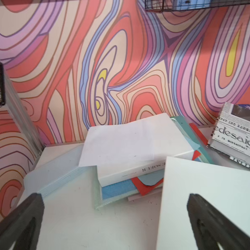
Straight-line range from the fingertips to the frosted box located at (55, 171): 0.392 metres.
